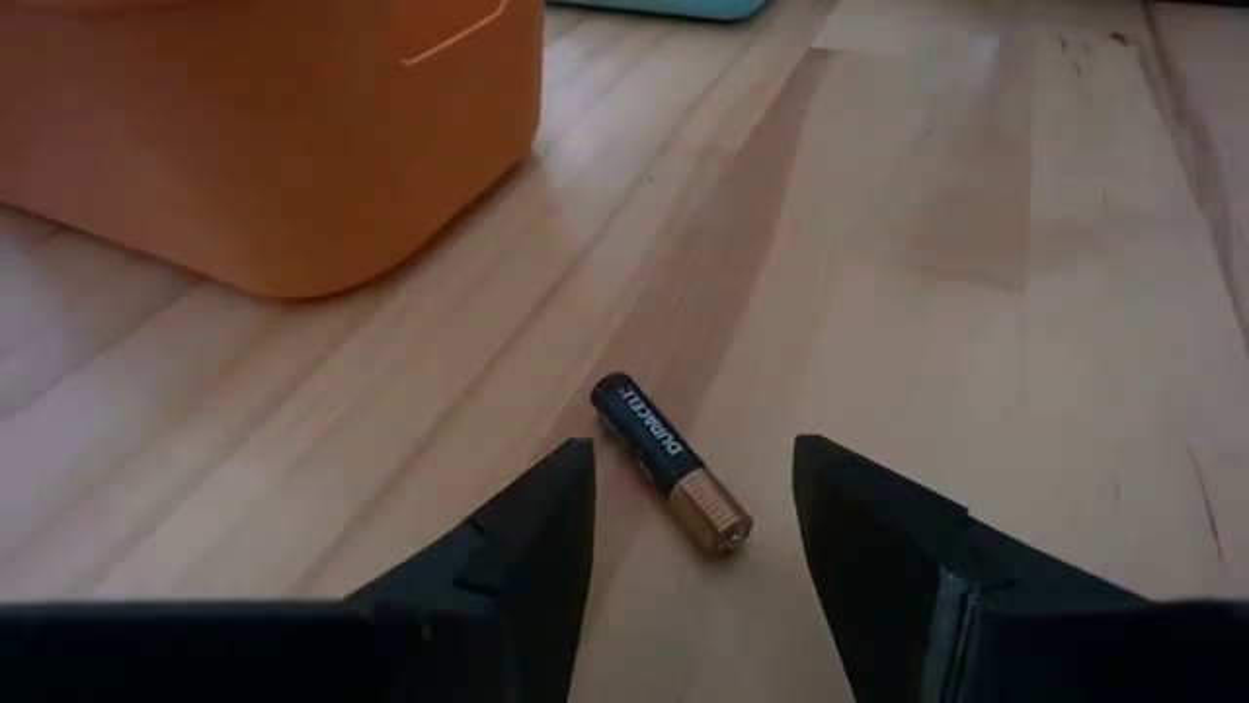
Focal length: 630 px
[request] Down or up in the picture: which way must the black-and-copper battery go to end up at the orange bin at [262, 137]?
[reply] up
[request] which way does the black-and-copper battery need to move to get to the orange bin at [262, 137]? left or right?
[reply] left
